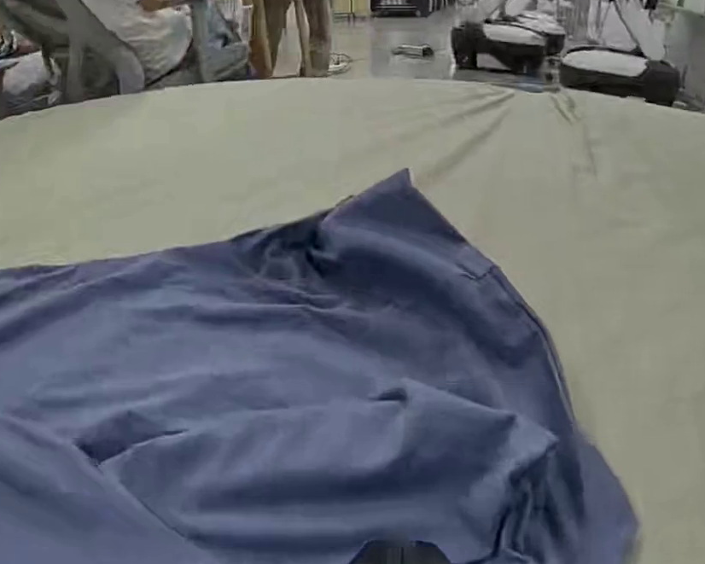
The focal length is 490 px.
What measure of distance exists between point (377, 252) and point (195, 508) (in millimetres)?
190

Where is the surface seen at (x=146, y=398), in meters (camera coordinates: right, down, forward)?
(-0.121, 0.065, 0.262)

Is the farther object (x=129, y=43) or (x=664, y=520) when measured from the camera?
(x=129, y=43)

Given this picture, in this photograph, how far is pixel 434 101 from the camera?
0.769m

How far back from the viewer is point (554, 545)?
0.173 meters

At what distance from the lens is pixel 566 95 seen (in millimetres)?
825

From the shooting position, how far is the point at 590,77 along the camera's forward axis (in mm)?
2407

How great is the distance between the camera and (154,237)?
430 mm

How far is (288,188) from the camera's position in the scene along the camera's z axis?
49.3cm

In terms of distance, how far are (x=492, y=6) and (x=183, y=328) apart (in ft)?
12.525

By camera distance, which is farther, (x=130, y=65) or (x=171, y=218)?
(x=130, y=65)

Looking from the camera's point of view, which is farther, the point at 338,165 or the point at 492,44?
the point at 492,44

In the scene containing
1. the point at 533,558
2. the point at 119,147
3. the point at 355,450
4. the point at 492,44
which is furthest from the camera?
the point at 492,44

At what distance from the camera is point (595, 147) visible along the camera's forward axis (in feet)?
1.897

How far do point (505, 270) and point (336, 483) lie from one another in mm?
211

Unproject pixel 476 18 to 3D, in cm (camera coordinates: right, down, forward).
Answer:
(89.7, -206.0, 334.4)

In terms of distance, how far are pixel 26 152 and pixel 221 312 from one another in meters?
0.767

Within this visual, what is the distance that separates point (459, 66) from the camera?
3458mm

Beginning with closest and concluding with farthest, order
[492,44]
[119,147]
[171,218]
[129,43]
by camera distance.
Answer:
1. [171,218]
2. [119,147]
3. [129,43]
4. [492,44]

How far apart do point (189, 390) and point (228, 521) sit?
90 millimetres

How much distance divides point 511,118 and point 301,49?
6.921 feet

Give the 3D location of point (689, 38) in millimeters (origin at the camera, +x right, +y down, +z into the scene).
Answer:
(2213, -1741, 2523)

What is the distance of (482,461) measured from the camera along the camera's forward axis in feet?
0.670
